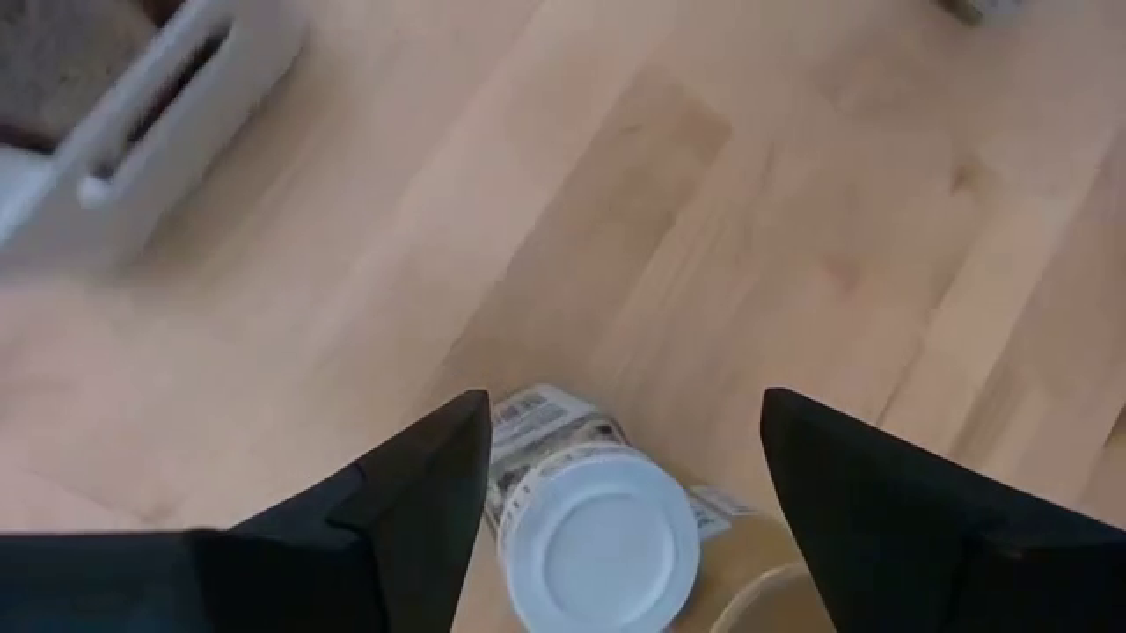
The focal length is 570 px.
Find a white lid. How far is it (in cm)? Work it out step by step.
Pixel: (600, 537)
Edges: (500, 538), (697, 538)
Span in the image = 697 − 500 = 197 px
Actual span ≈ 4.5 cm
Distance = focal length × actual span ÷ span in the image = 570 × 4.5 ÷ 197 = 13.0 cm
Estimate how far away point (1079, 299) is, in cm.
30.5
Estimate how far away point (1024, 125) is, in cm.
29.1
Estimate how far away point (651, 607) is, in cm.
12.4
